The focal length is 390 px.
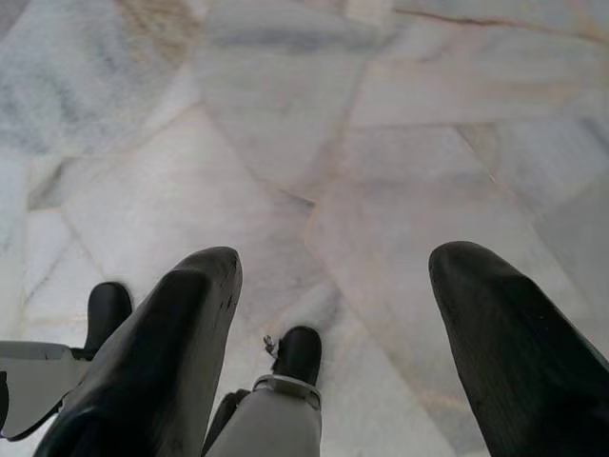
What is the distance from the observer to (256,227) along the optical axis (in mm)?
652

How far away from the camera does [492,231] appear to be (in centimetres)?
64.3

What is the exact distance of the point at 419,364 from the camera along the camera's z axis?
24.43 inches

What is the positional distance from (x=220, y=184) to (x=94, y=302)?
11.19 inches

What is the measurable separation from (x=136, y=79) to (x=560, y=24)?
83.6 centimetres

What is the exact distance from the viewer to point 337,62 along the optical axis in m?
0.673

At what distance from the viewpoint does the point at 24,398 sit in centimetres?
35.8

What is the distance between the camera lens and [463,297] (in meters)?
0.082

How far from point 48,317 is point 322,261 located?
477 mm

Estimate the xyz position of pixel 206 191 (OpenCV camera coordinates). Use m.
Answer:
(-0.168, -0.059, 0.659)

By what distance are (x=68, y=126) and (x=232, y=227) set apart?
0.350m

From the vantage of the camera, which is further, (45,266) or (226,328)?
(45,266)

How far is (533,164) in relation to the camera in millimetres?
657

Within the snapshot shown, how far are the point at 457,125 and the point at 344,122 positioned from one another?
197 millimetres

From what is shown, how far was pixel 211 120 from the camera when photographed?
26.38 inches

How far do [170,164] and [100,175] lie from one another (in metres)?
0.127

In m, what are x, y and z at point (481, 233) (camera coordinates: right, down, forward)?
(0.302, 0.013, 0.643)

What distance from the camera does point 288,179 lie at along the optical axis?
0.658 metres

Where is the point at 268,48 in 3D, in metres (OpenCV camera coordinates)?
(-0.063, -0.319, 0.678)

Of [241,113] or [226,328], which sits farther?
[241,113]
